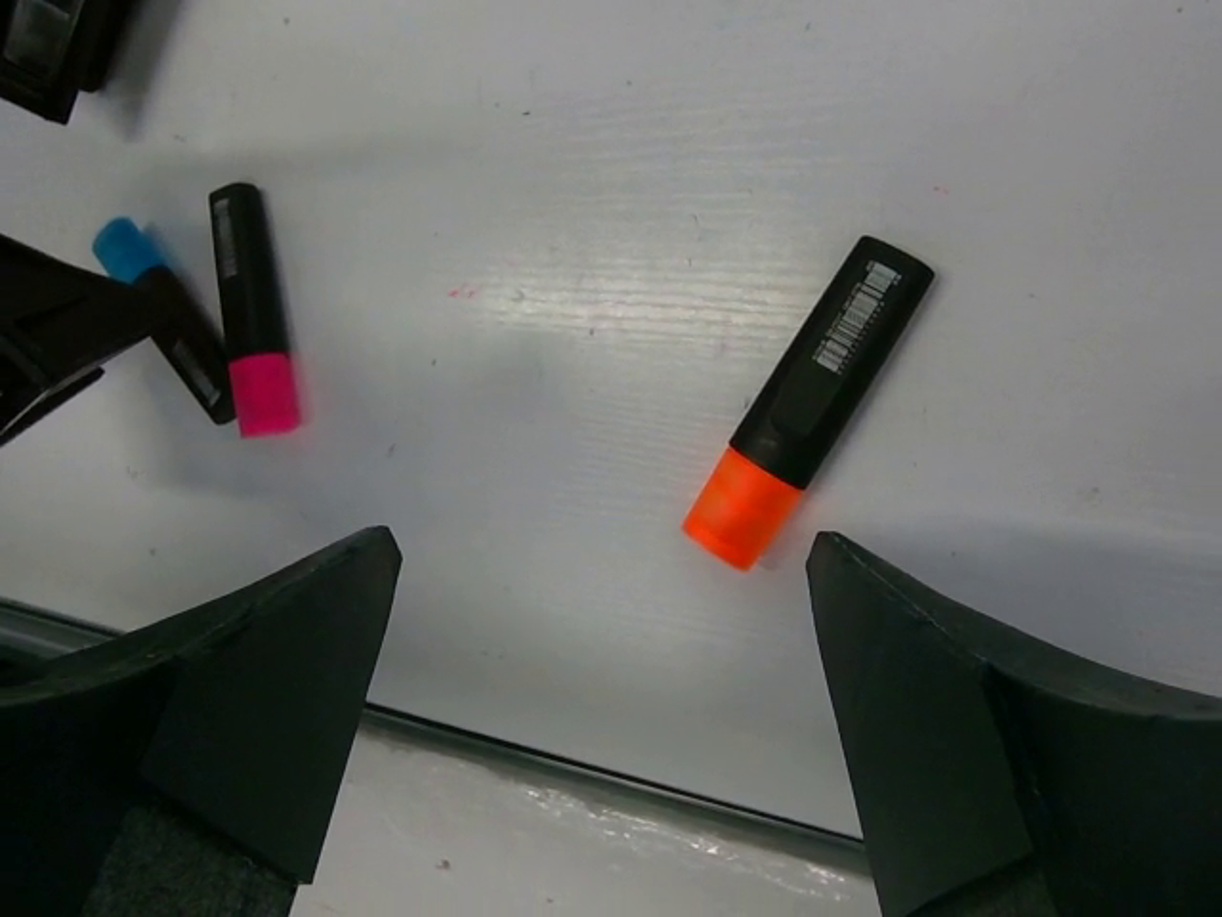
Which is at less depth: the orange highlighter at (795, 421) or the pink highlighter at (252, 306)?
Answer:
The orange highlighter.
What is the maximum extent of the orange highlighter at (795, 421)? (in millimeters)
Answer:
104 millimeters.
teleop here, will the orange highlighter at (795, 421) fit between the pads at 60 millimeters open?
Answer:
Yes.
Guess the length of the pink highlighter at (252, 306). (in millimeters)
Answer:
103 millimeters.
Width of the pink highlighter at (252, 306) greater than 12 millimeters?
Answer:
Yes.
